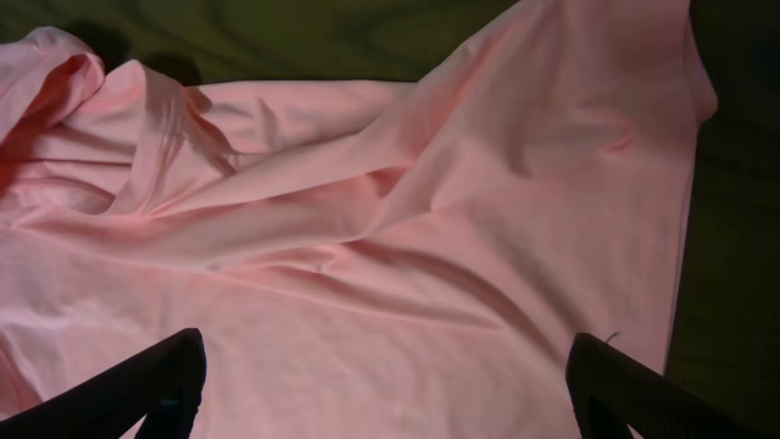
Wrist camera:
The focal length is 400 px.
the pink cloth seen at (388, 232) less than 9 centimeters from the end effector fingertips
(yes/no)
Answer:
No.
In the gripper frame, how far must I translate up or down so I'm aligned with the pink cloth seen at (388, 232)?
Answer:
3.9 centimeters down.
